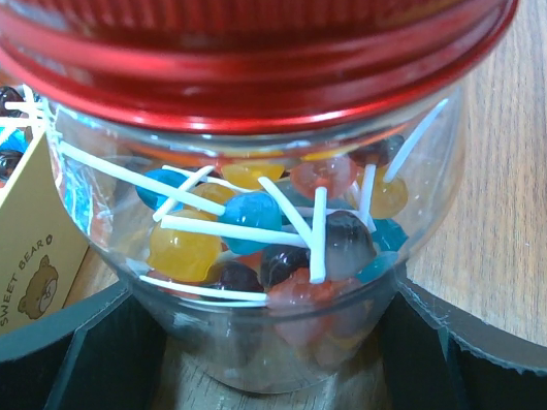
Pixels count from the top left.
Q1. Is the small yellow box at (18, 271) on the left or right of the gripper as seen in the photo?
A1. The small yellow box at (18, 271) is positioned to the gripper's left.

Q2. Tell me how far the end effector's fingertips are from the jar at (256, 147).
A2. The distance separating the jar at (256, 147) from the fingertips is 9.9 cm.

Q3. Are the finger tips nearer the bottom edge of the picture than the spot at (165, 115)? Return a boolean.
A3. True.

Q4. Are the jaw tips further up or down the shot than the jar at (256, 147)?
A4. In the shot, the jaw tips appear further down.

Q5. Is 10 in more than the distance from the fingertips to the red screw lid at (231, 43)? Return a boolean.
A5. True

